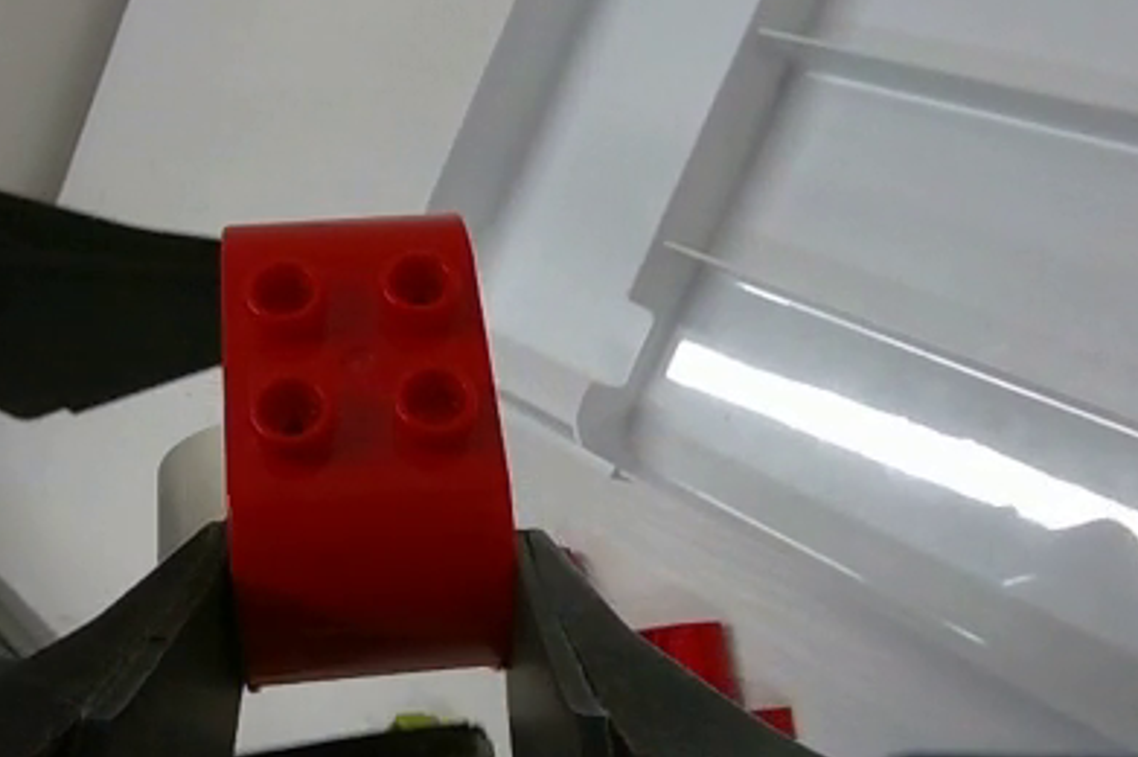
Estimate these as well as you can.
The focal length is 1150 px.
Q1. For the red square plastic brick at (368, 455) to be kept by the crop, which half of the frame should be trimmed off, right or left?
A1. right

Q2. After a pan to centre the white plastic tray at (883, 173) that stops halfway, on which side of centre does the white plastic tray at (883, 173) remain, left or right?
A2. right

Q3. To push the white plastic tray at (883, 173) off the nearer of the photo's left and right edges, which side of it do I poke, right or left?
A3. left

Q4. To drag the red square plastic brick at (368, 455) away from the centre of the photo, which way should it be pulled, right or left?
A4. left

